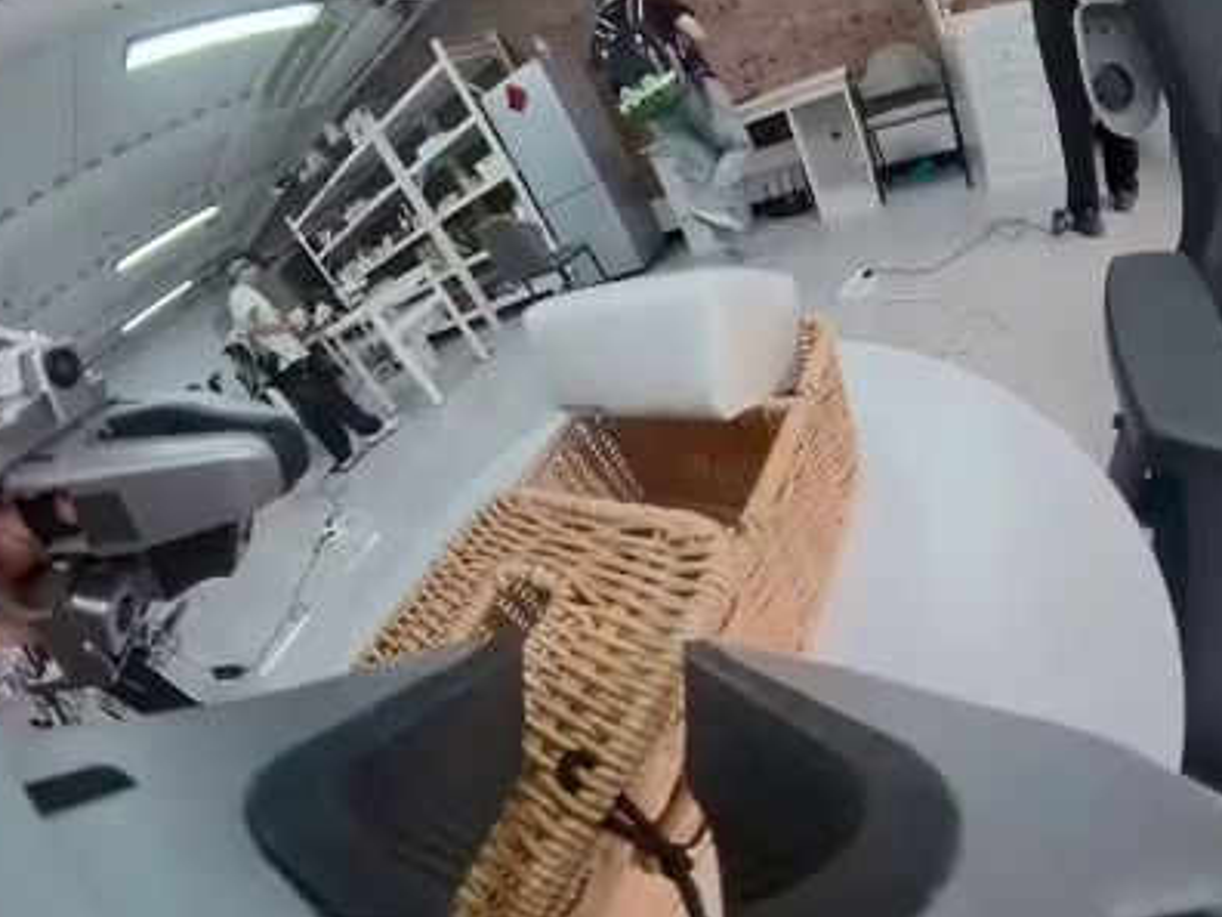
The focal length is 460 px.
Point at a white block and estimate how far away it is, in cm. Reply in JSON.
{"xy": [671, 341], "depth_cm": 16.6}
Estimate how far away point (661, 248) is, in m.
3.468
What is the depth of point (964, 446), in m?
0.213
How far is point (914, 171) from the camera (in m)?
2.328
